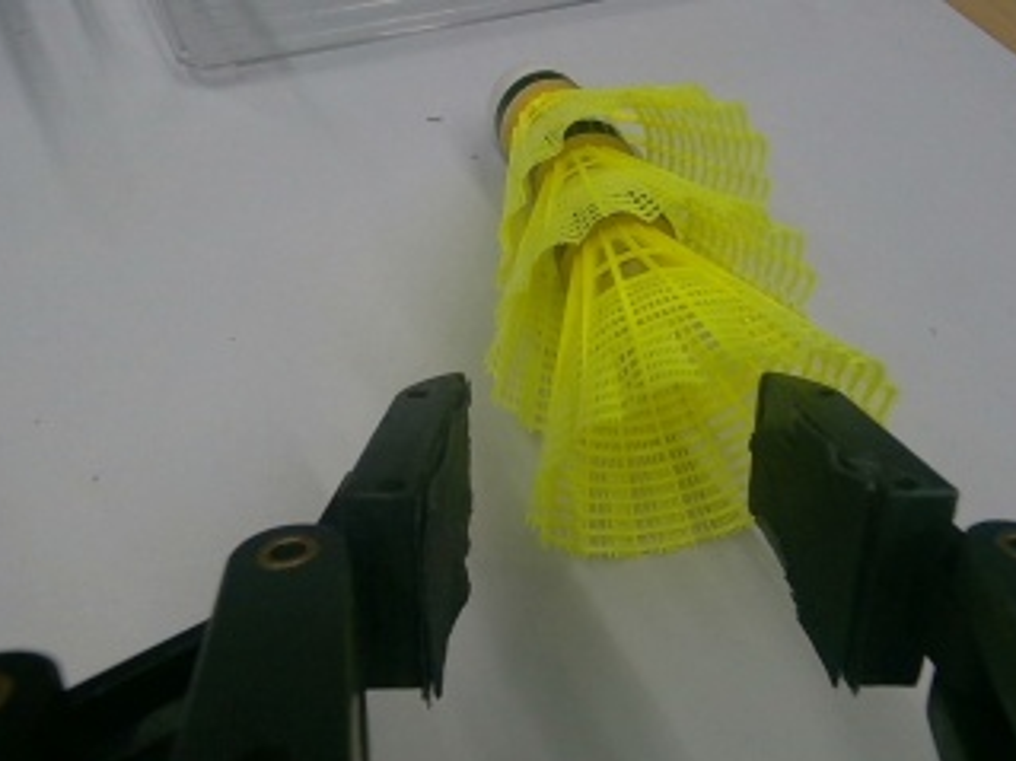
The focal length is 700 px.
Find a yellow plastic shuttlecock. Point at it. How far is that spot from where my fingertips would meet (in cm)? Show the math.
Where the fingertips would meet: pixel (607, 422), depth ≈ 11.2 cm
Yellow plastic shuttlecock: pixel (654, 278), depth ≈ 11.2 cm
Forward = object depth - fingertip depth = 11.2 - 11.2 = 0.0 cm
Right of the fingertips ≈ 0.8 cm
Down from the fingertips ≈ -2.3 cm
Distance = √(forward² + right² + down²) = √(0.0² + 0.8² + (-2.3)²) = 2.4 cm
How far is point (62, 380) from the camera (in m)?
0.145
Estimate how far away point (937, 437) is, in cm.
17.4
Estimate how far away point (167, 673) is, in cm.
6.2
